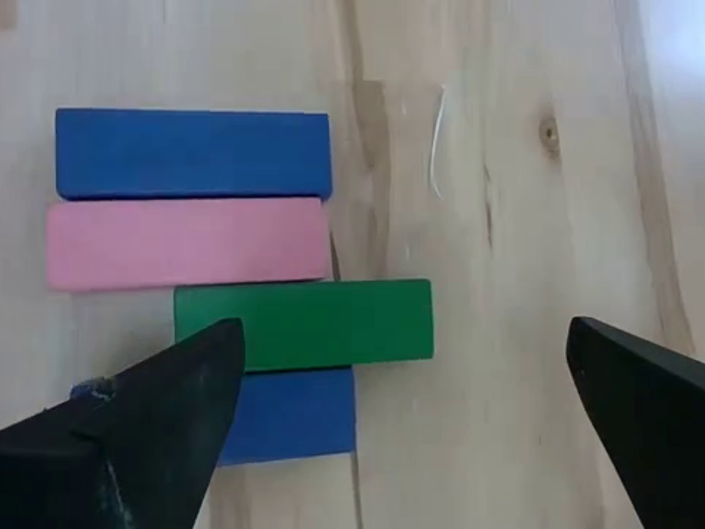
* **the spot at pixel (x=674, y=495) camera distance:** 7 centimeters
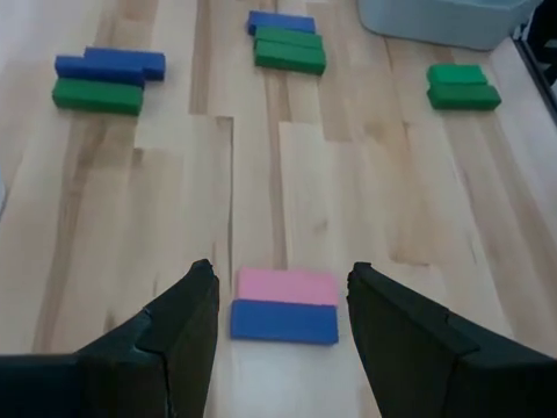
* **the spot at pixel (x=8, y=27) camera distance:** 36 centimeters
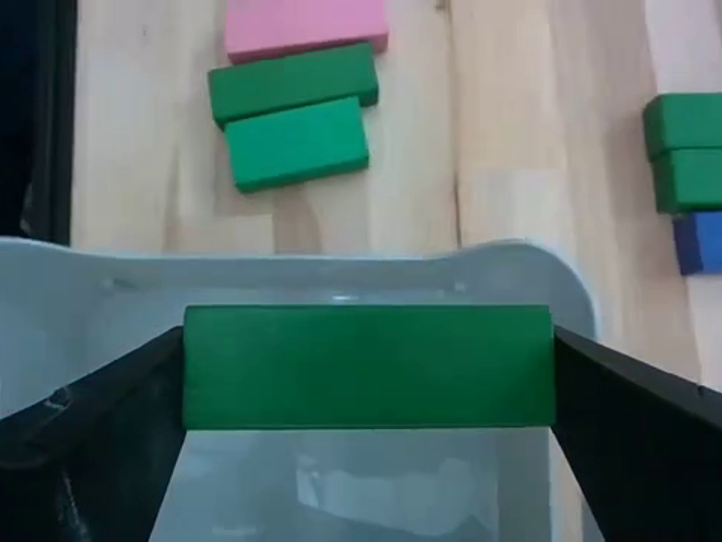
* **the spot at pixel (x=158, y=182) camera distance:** 23 centimeters
